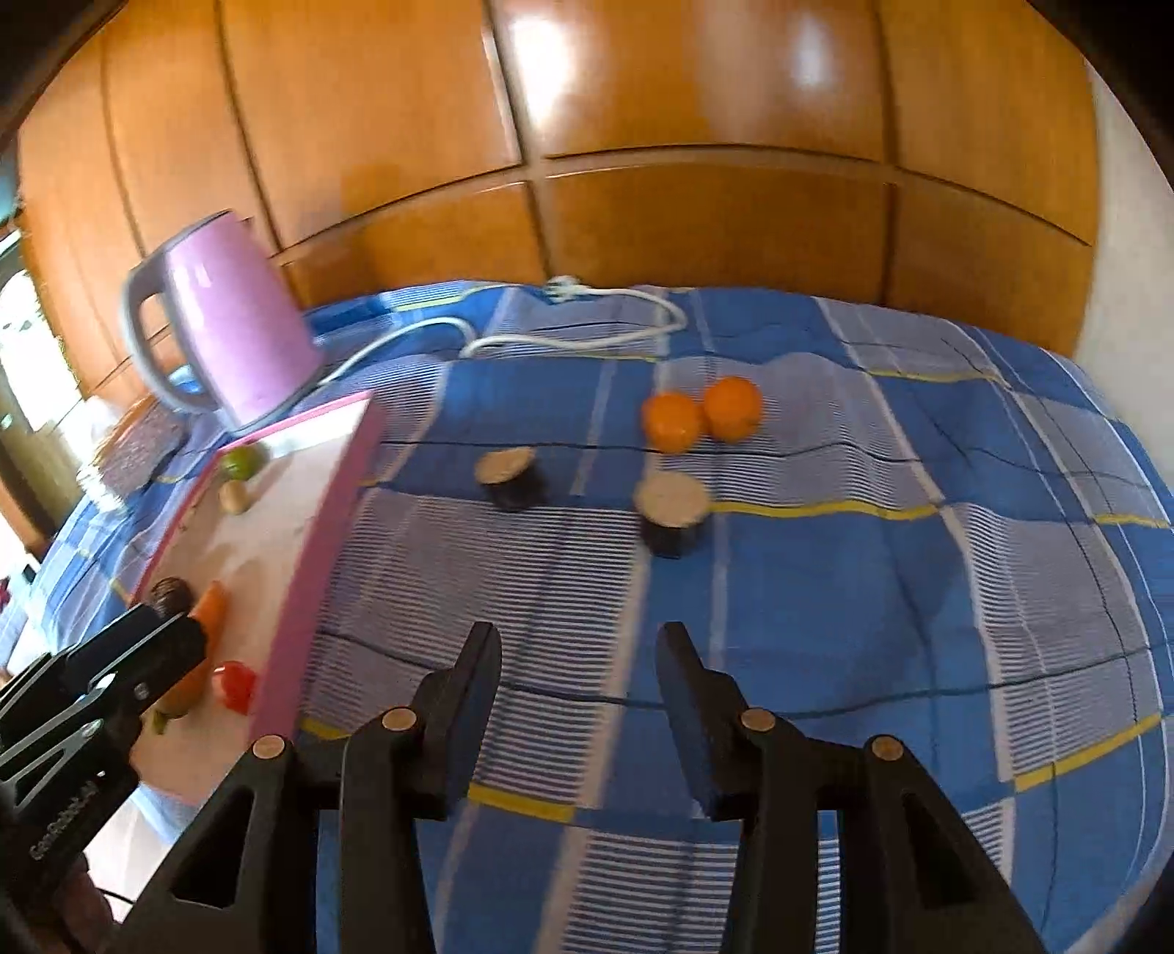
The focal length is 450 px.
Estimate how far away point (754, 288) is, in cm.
40.5
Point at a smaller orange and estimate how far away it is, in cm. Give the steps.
Pixel: (670, 415)
Edges: (667, 392), (677, 453)
Span in the image = sqrt((677 - 667)^2 + (453 - 392)^2) = 62 px
True span ≈ 3.6 cm
Distance = focal length * true span / span in the image = 450 * 3.6 / 62 = 26.1 cm
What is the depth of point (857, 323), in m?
0.347
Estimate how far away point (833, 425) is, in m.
0.252
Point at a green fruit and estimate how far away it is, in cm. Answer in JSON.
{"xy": [242, 461], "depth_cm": 30.8}
